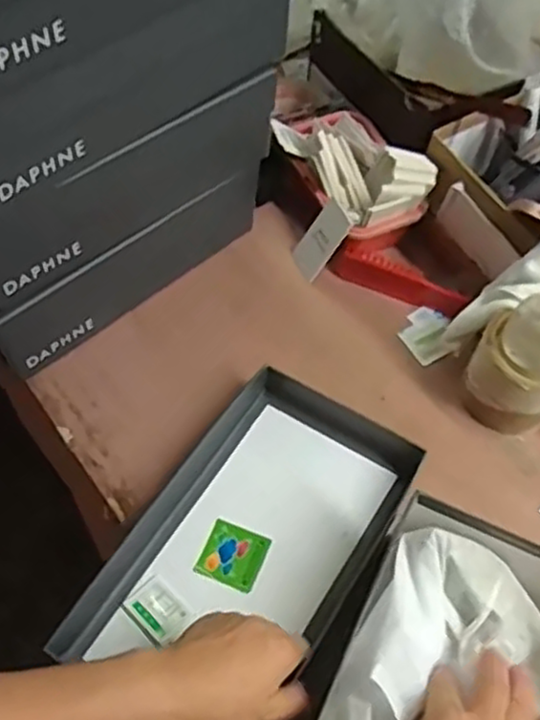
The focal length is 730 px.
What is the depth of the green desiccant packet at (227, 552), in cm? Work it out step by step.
Edges: (204, 544), (261, 569)
Physical size ≈ 5.1 cm
Size in pixels = sqrt((261 - 204)^2 + (569 - 544)^2) = 62 px
Depth = focal length * physical size / size in pixels = 730 * 5.1 / 62 = 60.0 cm
